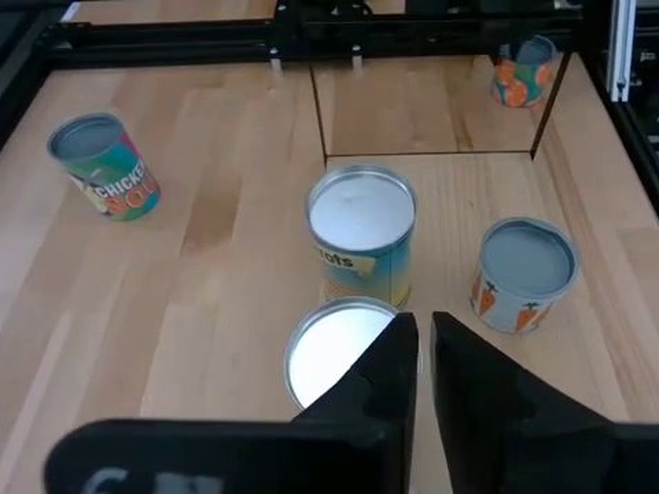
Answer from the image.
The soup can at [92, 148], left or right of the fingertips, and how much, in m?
0.27 m left.
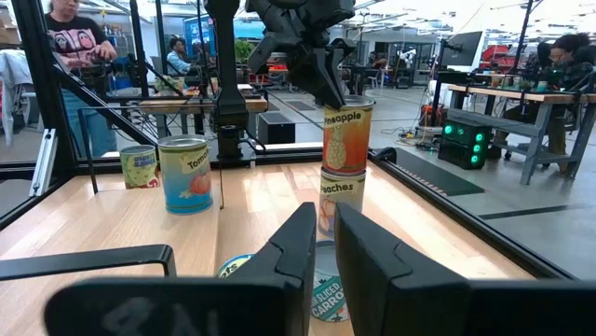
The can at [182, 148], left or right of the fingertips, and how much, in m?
0.16 m left.
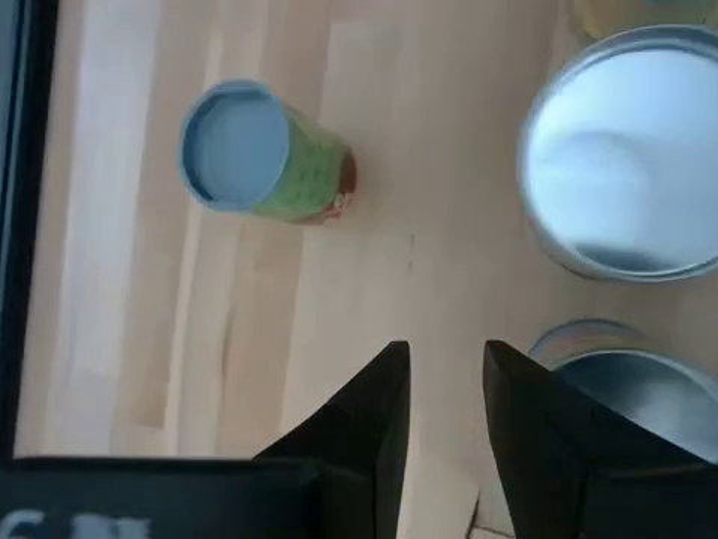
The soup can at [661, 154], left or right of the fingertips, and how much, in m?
0.06 m right.
